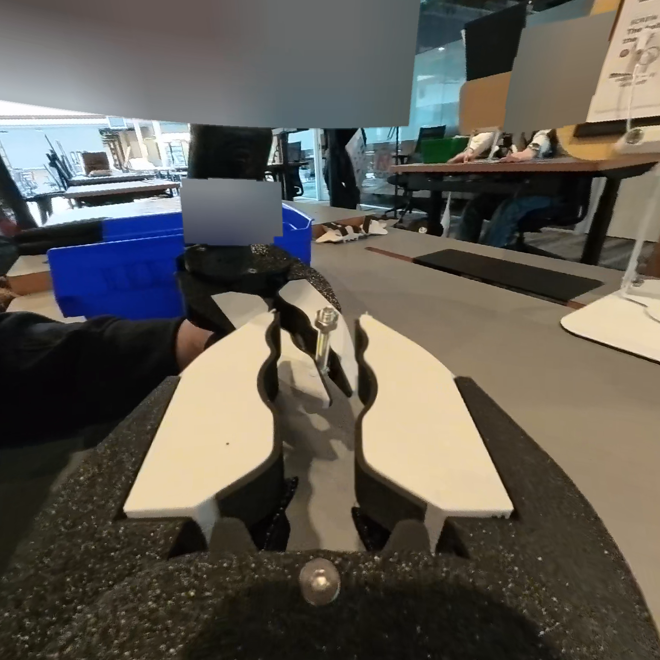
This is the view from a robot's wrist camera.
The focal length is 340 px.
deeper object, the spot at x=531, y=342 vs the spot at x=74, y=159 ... the spot at x=74, y=159
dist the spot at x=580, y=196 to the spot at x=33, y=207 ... 3.5 m
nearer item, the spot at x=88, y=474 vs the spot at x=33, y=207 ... the spot at x=88, y=474
